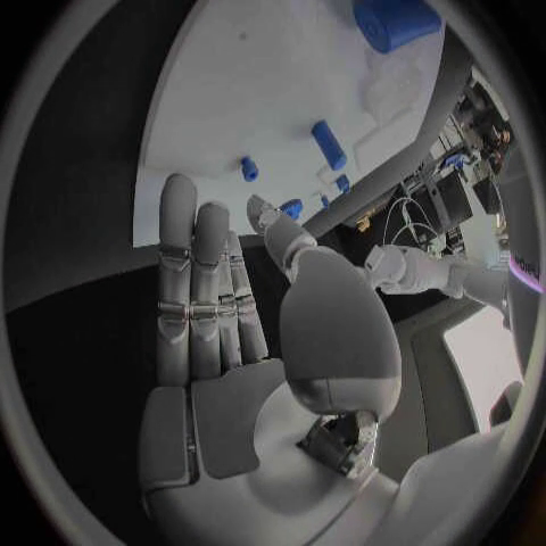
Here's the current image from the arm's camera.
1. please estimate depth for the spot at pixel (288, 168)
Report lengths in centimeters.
17.3 centimetres
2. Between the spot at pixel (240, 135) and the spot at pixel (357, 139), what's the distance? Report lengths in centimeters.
17.0 centimetres
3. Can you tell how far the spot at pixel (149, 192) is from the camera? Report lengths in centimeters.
9.8 centimetres
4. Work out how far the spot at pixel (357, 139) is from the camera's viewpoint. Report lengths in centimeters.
16.2 centimetres
